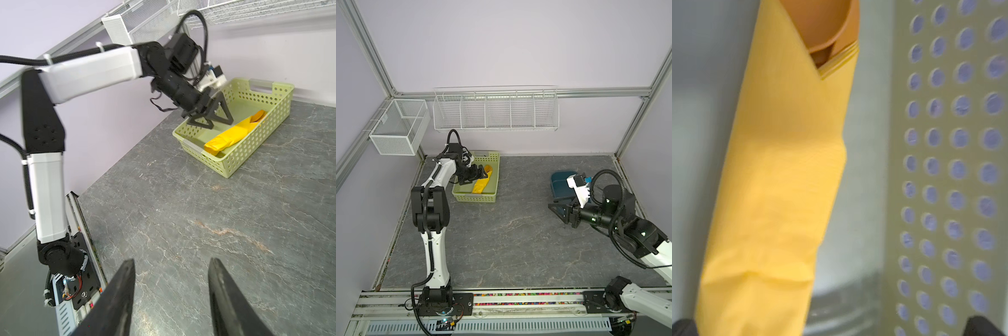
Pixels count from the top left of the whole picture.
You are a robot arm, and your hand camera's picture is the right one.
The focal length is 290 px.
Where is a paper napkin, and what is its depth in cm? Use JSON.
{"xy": [778, 204], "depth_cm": 13.3}
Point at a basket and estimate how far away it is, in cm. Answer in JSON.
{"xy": [947, 168], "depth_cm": 14.7}
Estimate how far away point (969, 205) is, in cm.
13.8
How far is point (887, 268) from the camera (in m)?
0.19
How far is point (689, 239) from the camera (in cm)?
14.2
